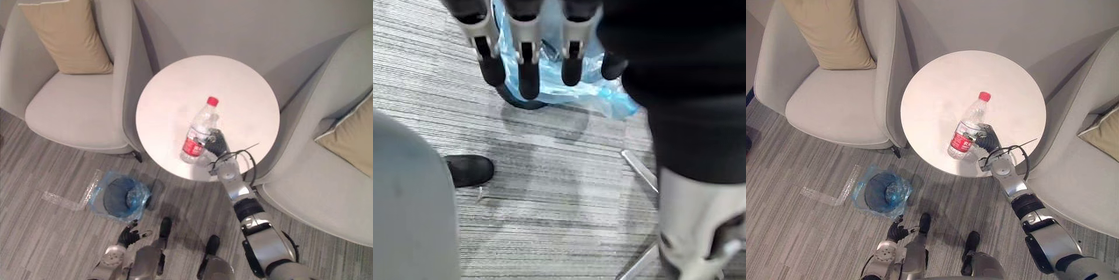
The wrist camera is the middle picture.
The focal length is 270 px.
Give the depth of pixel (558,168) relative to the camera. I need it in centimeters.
59.3
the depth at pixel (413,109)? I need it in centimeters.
50.1
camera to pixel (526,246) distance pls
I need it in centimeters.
55.0
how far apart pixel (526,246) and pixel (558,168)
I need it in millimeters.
177
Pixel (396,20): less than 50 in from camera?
yes
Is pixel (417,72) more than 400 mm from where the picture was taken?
yes
